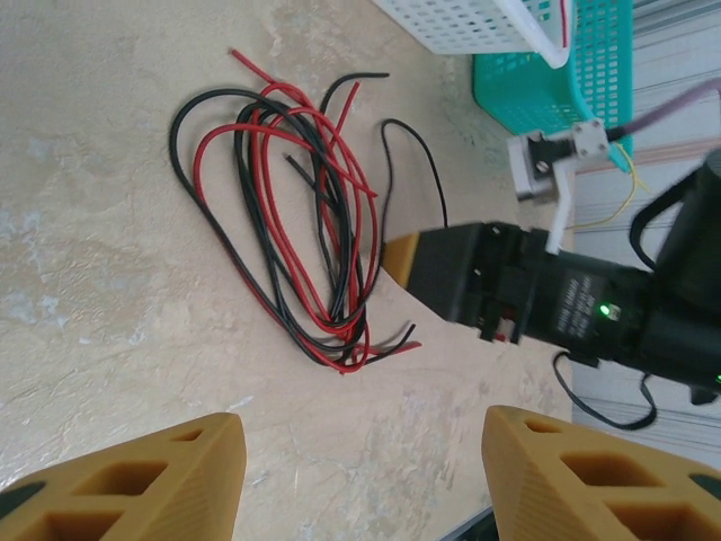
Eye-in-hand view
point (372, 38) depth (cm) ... 32.6
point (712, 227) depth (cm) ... 18.1
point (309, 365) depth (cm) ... 27.4
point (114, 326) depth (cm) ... 18.9
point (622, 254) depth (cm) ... 72.7
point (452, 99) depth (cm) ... 41.6
